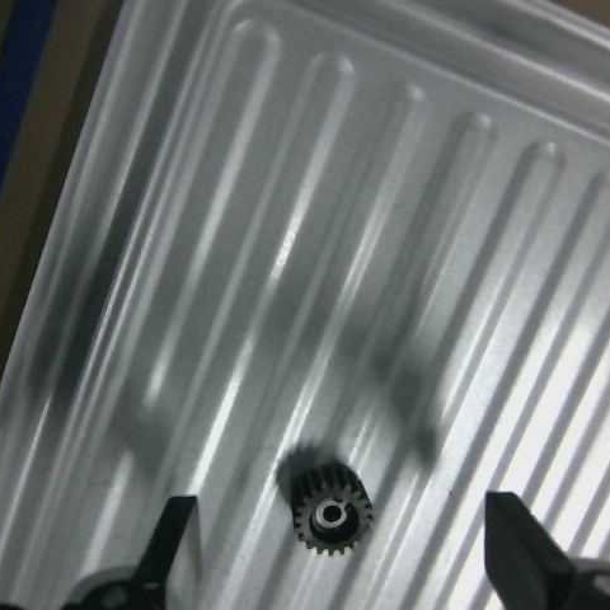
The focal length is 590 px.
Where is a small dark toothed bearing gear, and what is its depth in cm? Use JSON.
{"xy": [332, 505], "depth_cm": 16.0}
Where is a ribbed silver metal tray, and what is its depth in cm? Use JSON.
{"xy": [388, 235], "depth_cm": 15.8}
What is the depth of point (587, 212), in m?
0.160
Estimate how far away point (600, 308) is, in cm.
16.4
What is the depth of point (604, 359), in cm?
16.7
